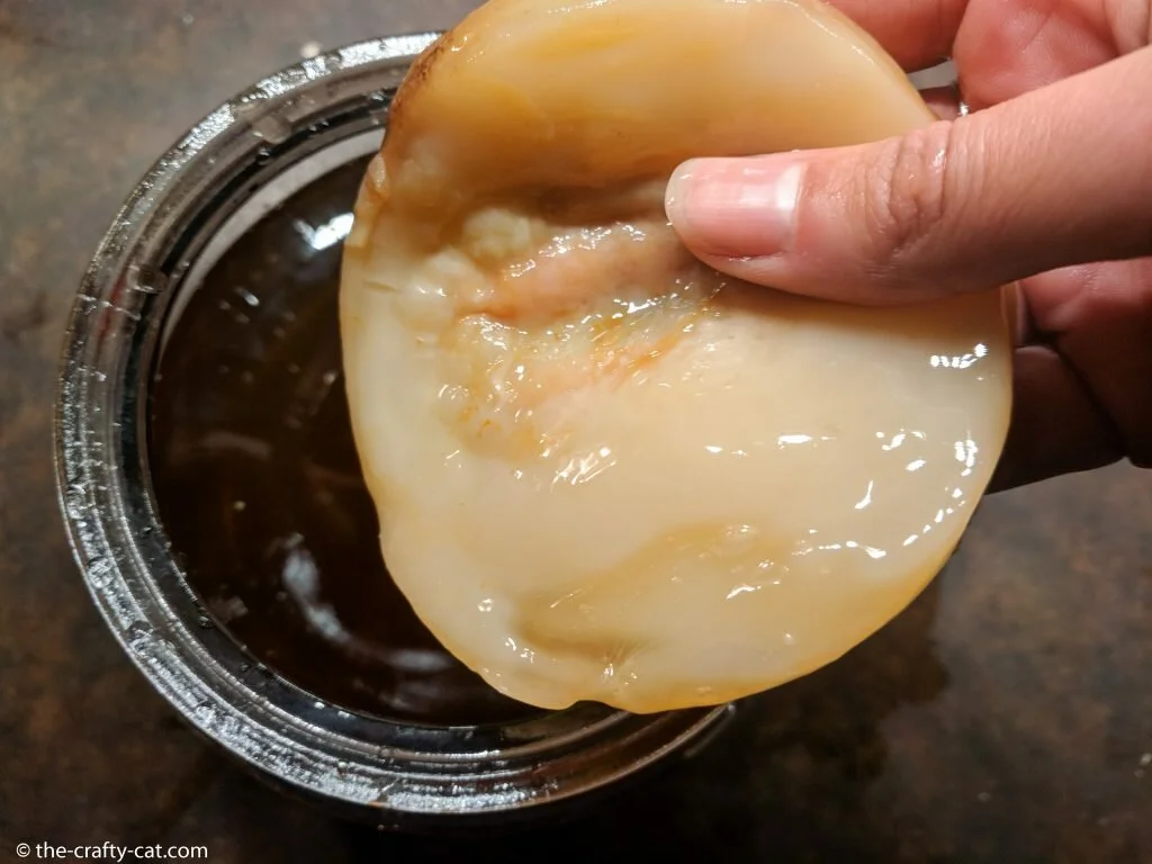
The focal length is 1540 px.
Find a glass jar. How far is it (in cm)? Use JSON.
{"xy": [147, 518], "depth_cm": 23.8}
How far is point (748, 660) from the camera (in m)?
0.207
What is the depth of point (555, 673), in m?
0.215
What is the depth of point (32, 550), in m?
0.285
